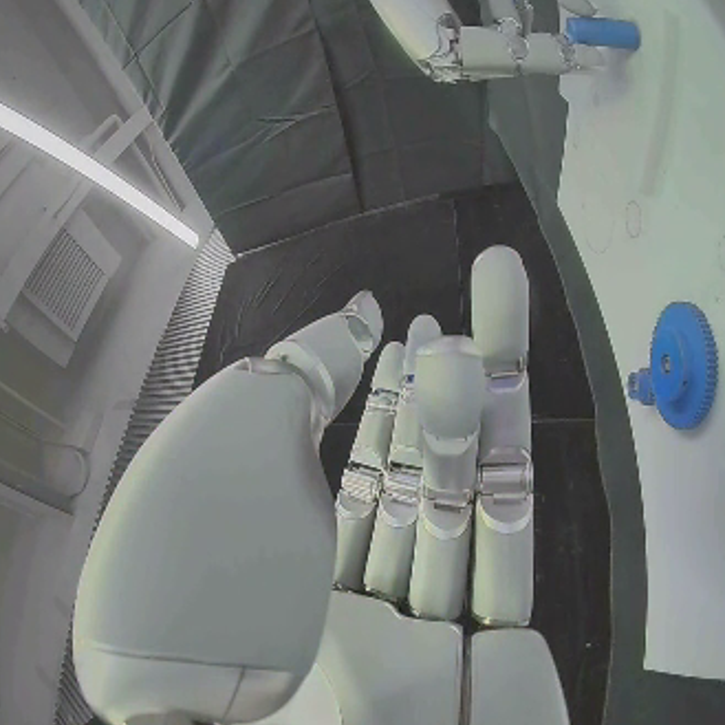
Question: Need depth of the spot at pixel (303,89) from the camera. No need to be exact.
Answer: 36 in

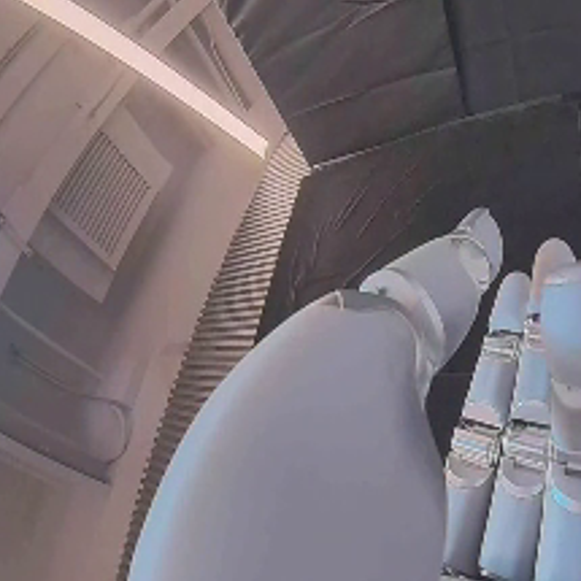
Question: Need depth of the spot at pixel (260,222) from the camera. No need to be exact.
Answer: 61 in

